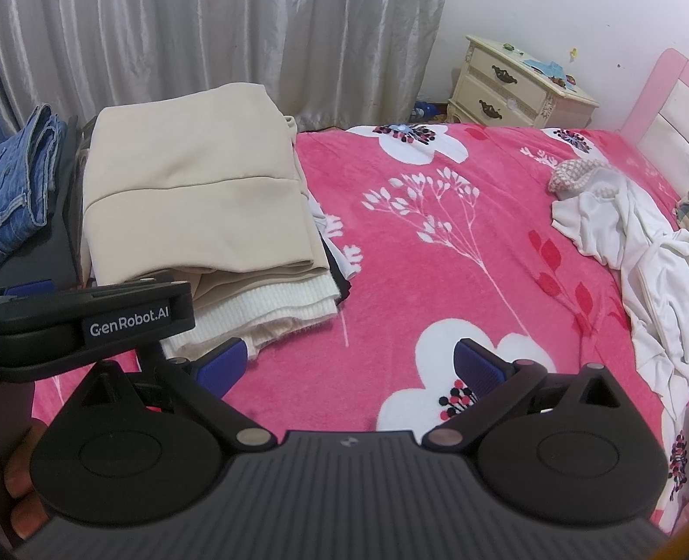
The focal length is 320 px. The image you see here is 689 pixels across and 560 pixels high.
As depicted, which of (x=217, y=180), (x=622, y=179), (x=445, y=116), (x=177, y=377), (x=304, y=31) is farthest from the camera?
(x=445, y=116)

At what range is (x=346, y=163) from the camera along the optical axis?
508mm

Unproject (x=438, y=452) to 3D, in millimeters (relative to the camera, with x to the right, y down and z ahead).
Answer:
(18, 33, 54)

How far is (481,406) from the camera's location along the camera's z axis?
0.07 meters

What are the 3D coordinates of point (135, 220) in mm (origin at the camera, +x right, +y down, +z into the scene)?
(-166, -46, 215)

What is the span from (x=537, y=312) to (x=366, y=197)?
30.0cm

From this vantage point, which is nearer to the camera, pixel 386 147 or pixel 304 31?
pixel 386 147

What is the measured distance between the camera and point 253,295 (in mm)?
288

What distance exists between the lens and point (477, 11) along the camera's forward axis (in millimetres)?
1125

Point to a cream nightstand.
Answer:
(513,95)

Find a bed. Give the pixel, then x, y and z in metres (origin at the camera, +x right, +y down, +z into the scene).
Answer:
[430,267], at (0.113, -0.017, 0.414)

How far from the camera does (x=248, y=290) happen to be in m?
0.29

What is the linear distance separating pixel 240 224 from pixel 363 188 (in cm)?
25.0

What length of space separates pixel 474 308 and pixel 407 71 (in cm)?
142.1

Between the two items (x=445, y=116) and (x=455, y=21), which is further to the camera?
(x=445, y=116)

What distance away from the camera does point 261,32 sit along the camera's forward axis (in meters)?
0.99

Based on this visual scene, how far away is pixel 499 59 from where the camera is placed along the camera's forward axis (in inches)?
43.27

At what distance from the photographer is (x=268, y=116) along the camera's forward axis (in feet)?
1.11

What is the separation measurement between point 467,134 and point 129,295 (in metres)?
0.70
